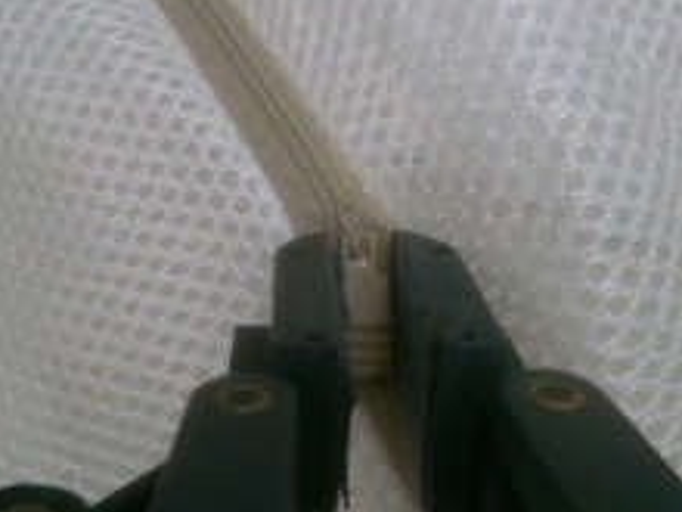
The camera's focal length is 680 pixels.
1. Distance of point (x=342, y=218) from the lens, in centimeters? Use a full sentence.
Measured from the camera, point (x=342, y=218) is 9.8 centimeters away.
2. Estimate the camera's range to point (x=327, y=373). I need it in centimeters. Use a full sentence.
From the lens, point (x=327, y=373) is about 7.3 centimeters away.
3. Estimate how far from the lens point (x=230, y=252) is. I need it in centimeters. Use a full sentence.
The z-distance from the camera to point (x=230, y=252) is 9.6 centimeters.
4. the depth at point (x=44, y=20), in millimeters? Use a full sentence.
Point (x=44, y=20) appears at a camera distance of 112 millimeters.
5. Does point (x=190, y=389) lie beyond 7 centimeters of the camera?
Yes
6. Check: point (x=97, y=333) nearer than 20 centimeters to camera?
Yes
